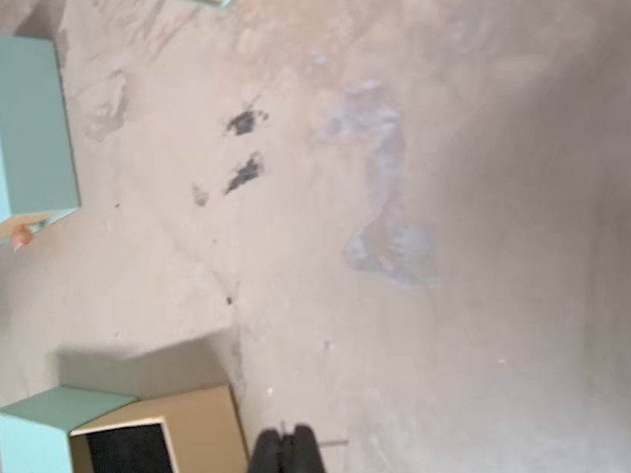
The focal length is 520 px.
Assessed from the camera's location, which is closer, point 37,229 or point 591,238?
point 591,238

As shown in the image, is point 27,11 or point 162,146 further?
point 27,11

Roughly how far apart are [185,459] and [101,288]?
116 mm

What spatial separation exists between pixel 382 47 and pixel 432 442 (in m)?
0.108

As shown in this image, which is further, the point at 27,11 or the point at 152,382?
the point at 27,11

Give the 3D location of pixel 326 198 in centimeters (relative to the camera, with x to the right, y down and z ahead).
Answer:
(0.3, -1.3, 17.1)

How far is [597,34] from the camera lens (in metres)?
0.116

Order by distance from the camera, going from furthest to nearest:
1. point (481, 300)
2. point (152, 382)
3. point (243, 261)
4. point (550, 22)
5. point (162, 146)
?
point (152, 382)
point (162, 146)
point (243, 261)
point (481, 300)
point (550, 22)

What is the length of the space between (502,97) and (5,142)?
239mm

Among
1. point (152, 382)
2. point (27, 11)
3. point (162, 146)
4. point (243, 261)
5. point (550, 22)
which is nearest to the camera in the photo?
point (550, 22)

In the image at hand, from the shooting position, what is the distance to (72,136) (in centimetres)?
27.6

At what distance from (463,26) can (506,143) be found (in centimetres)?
3.1

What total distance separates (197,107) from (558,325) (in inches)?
5.78

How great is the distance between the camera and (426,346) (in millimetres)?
155

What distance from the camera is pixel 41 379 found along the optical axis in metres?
0.333

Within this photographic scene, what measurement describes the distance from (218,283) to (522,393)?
4.58 inches

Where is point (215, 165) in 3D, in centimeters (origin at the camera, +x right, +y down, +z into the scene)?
(-4.1, -2.7, 20.3)

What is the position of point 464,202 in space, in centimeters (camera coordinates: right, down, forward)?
(3.9, -0.9, 14.2)

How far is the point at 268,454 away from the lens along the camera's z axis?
0.089 m

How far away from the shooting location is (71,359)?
0.302m

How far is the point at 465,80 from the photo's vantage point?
0.447ft

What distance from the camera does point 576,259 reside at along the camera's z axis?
127mm

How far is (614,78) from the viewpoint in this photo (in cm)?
11.6
